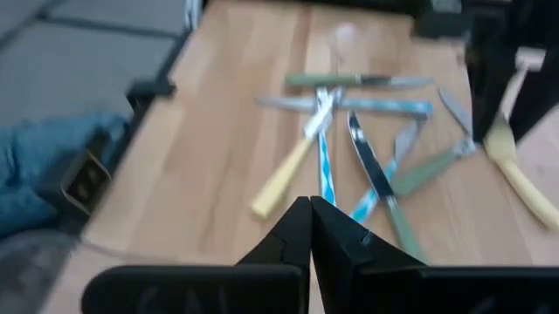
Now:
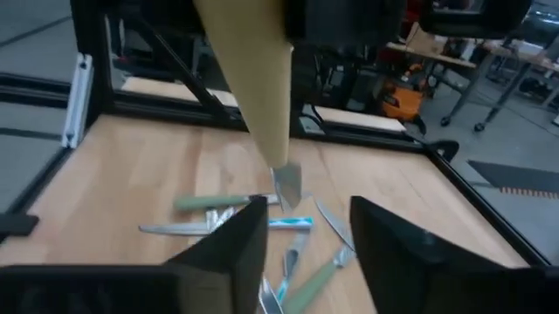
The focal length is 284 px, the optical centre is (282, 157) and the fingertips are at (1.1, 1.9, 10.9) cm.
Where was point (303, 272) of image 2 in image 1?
[415, 156]
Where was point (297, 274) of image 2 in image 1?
[408, 157]
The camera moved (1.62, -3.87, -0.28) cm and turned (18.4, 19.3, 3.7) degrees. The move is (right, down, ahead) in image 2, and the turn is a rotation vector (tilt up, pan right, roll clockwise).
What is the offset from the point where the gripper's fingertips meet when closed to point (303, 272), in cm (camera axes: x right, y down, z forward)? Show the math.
In image 1: (415, 156)
Lens distortion: small
Without the rotation = (415, 156) rotated by (-18.4, -19.3, -3.7) degrees = (316, 241)
Disparity in y = 241 - 272 = -31 px
Pixels from centre = 241 - 157 = 84 px
Depth = (focal length * move down - pixels from centre * move ahead) / disparity = (284 * (-3.87) - 84 * (-0.28)) / (-31) = (-1099.08 - (-23.52)) / (-31) = -1075.56 / (-31) = 34.7 cm
Right of the camera = (x - centre x) * depth / focal length = (303 - 282) * 34.7 / 284 = 2.6 cm
Down from the camera = (y - centre y) * depth / focal length = (272 - 157) * 34.7 / 284 = 14.1 cm
From the fingertips = (right, down, depth) - fingertips = (2.6, 14.1, 34.7) - (1.1, 1.9, 10.9) = (1.5, 12.2, 23.8) cm
Would the fingertips close on that exact spot? no
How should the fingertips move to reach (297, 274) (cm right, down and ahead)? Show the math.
In image 1: (408, 157)
Lens distortion: small
Without the rotation = (408, 157) rotated by (-18.4, -19.3, -3.7) degrees = (310, 243)
Disparity in y = 243 - 274 = -31 px
Pixels from centre = 243 - 157 = 86 px
Depth = (focal length * move down - pixels from centre * move ahead) / disparity = (284 * (-3.87) - 86 * (-0.28)) / (-31) = (-1099.08 - (-24.08)) / (-31) = -1075 / (-31) = 34.7 cm
Right of the camera = (x - centre x) * depth / focal length = (297 - 282) * 34.7 / 284 = 1.8 cm
Down from the camera = (y - centre y) * depth / focal length = (274 - 157) * 34.7 / 284 = 14.3 cm
From the fingertips = (right, down, depth) - fingertips = (1.8, 14.3, 34.7) - (1.1, 1.9, 10.9) = (0.7, 12.4, 23.8) cm
Would the fingertips close on that exact spot? no
